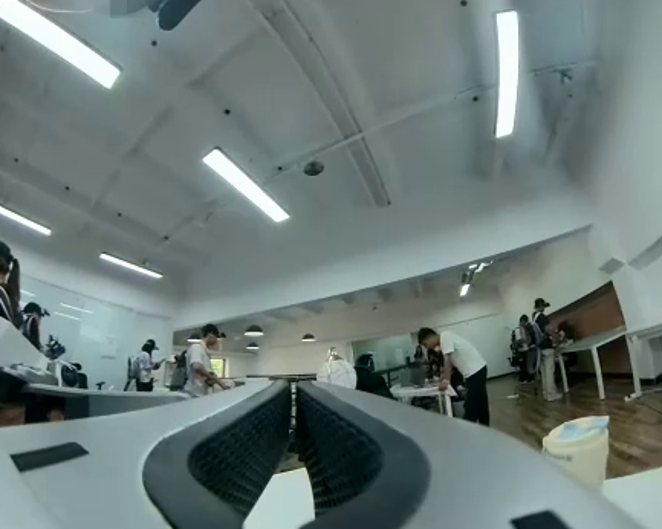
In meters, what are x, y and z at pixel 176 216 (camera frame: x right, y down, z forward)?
(-2.689, -0.863, 3.436)

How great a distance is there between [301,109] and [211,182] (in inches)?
66.94

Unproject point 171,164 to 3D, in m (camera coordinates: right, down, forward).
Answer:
(-2.140, -1.400, 2.541)

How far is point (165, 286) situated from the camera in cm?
457.5

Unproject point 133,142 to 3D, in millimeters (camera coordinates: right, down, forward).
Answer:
(-2423, -1564, 2049)

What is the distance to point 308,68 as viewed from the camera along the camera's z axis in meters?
1.740

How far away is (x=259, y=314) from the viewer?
3894 millimetres

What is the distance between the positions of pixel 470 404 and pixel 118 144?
531.9cm

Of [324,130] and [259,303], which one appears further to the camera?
[259,303]

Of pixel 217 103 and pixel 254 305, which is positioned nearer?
pixel 217 103

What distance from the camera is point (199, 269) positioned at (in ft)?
15.774

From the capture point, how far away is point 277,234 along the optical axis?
417.2cm

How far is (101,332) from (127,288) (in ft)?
3.576

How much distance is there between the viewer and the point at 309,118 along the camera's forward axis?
232.4cm

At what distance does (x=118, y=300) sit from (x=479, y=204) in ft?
21.747

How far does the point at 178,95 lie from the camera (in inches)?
68.82

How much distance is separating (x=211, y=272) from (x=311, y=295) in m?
2.556

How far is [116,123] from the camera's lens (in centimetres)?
174.9

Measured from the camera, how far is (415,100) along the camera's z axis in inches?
84.30

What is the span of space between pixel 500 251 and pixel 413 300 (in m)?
3.501

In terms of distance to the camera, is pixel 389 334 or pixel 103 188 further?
pixel 389 334

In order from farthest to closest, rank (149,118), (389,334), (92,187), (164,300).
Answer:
(389,334) > (164,300) > (92,187) > (149,118)

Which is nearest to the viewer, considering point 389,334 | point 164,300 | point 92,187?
point 92,187
